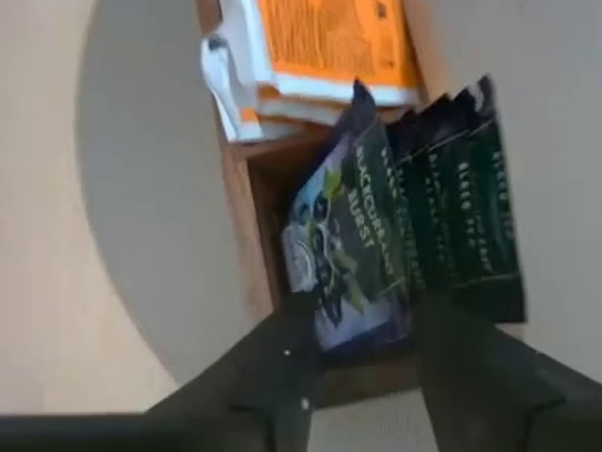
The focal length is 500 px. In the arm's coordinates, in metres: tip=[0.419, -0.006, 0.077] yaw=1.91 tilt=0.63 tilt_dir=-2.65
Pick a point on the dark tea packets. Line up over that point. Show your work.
Dark tea packets: pixel (389, 217)
Spot straight below the gripper: (372, 317)
Offset right in the picture ≈ 0.005 m
Offset up in the picture ≈ 0.024 m
Picture right, in the arm's axes = (cos(yaw), sin(yaw)) = (cos(1.91), sin(1.91)) = (-0.333, 0.943)
Picture up, in the arm's axes = (-sin(yaw), cos(yaw)) = (-0.943, -0.333)
Move = offset right × picture right + offset up × picture up = 0.005 × (-0.333, 0.943) + 0.024 × (-0.943, -0.333) = (-0.024, -0.003) m
New position = tip + move = (0.419, -0.006) + (-0.024, -0.003) = (0.395, -0.009) m
Length of the move = √((-0.024)² + (-0.003)²) = 0.024 m
Lined up to begin with (within 0.02 m)? 0.024 ≥ 0.02, so no
